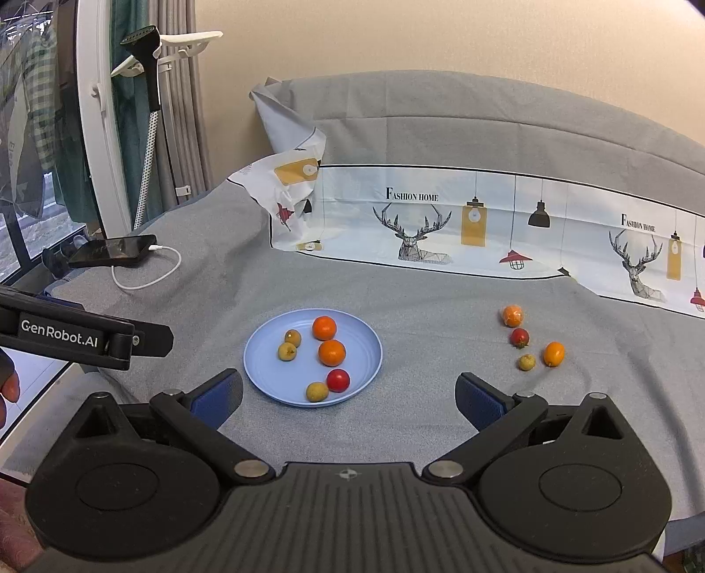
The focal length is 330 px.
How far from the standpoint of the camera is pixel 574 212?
642mm

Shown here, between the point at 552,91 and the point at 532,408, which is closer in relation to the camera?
the point at 532,408

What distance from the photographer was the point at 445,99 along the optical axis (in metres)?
0.656

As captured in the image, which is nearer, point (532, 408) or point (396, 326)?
point (532, 408)

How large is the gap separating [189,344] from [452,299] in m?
0.464

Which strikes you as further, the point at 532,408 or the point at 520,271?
the point at 520,271

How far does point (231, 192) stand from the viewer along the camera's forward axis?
0.646 meters

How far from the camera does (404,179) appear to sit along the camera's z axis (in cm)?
75.4

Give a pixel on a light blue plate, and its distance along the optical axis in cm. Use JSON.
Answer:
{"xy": [264, 370], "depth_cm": 45.2}

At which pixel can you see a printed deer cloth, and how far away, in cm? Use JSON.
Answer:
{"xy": [484, 225], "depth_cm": 73.8}

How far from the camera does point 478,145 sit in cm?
67.1

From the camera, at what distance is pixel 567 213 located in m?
0.650

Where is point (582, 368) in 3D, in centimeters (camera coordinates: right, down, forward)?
(37.2, 11.6, 42.3)

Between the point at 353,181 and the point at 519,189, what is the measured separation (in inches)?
16.00

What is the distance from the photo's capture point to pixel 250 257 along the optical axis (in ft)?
2.116

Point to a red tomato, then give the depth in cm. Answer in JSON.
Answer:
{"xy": [338, 380], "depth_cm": 41.5}

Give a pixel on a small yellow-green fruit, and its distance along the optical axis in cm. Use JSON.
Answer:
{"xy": [526, 362], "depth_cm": 43.6}

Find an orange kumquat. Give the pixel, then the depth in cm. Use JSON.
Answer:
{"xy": [554, 354], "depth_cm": 43.5}

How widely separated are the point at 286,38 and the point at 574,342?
1.118 m

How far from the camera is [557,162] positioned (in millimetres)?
620

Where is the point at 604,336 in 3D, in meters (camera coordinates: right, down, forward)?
(0.469, 0.075, 0.473)

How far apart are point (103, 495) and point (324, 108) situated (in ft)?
2.848

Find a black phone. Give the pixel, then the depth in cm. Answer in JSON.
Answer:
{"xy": [115, 251], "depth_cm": 41.3}
